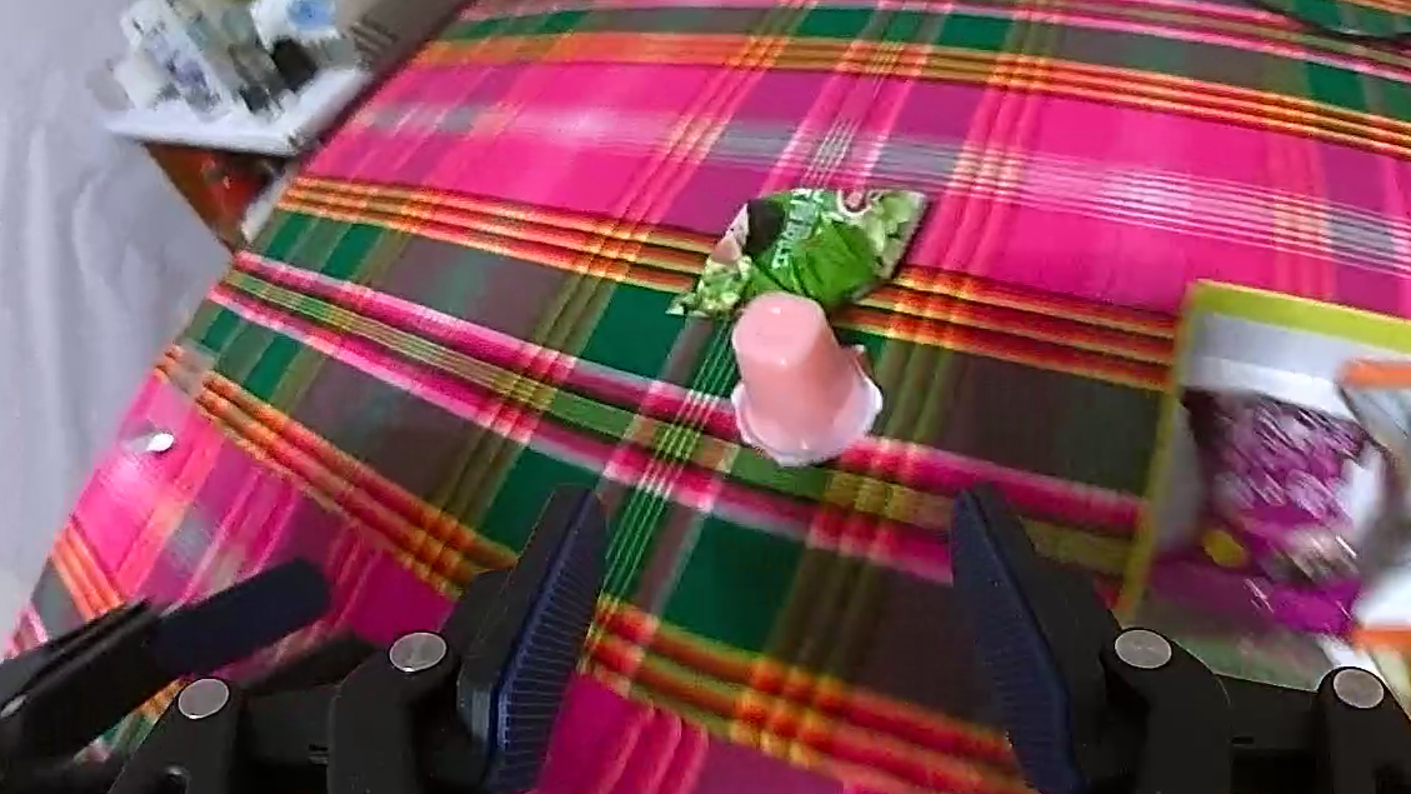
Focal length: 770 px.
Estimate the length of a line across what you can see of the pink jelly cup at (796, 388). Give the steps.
Real size ≈ 5.5 cm
Opposite edges: (752, 300), (831, 459)
Size in the image = √((831 − 752)² + (459 − 300)²) = 178 px
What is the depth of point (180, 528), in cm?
27.1
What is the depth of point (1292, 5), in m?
0.32
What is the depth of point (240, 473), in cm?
28.4
